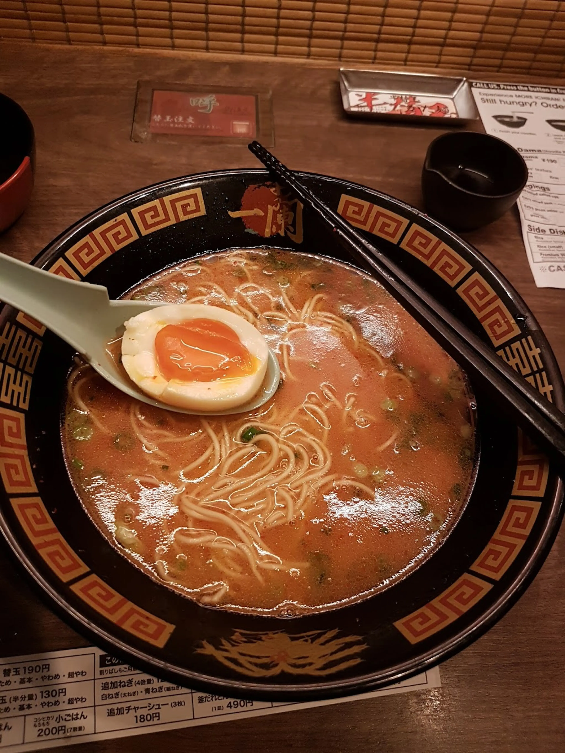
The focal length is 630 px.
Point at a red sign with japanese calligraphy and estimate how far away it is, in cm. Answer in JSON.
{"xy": [203, 114], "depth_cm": 35.4}
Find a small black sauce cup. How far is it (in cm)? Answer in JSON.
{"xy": [471, 179], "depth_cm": 33.8}
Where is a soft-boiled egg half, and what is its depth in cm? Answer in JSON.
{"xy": [195, 356], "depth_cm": 26.5}
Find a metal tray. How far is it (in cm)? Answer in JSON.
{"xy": [407, 96], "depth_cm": 38.0}
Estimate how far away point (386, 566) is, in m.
0.239
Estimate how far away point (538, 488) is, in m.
0.229
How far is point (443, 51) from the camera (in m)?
0.388
